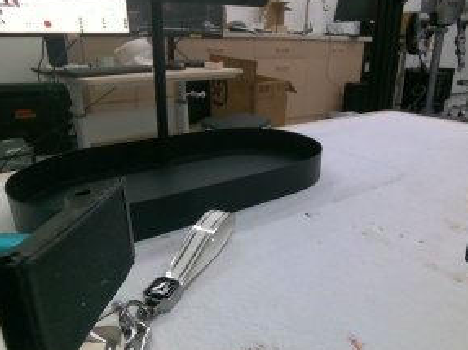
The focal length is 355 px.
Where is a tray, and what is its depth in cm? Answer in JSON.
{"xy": [163, 181], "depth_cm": 35.8}
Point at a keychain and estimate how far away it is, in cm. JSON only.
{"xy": [188, 264], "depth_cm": 22.0}
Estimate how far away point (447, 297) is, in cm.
20.2
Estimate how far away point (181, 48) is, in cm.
236.8
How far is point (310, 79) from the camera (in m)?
3.212
